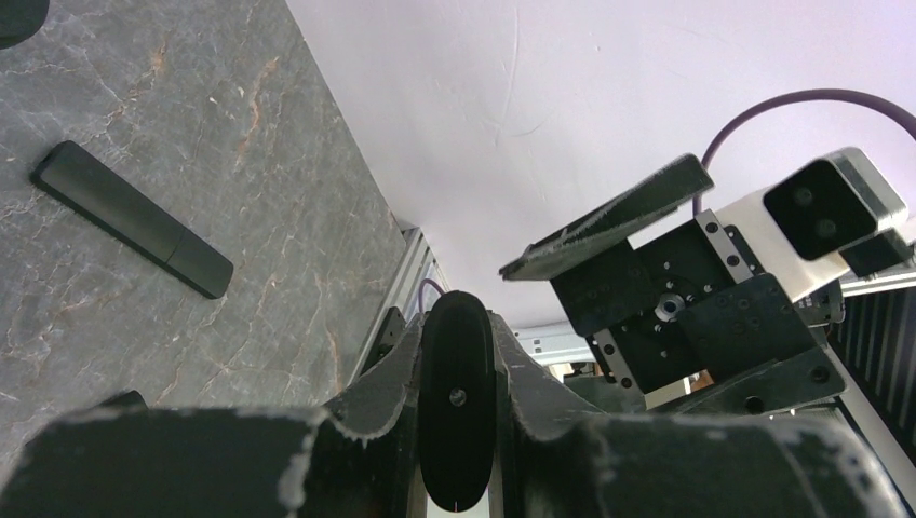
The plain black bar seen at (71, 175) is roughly 3.8 centimeters across.
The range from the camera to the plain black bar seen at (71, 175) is 30.0 centimeters.
